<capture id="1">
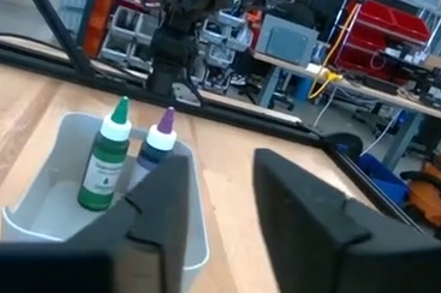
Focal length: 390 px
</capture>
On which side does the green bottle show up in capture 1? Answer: left
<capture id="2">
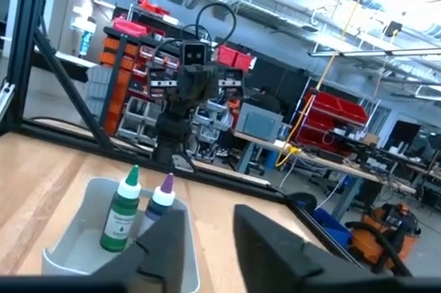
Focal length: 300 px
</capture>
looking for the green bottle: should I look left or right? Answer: left
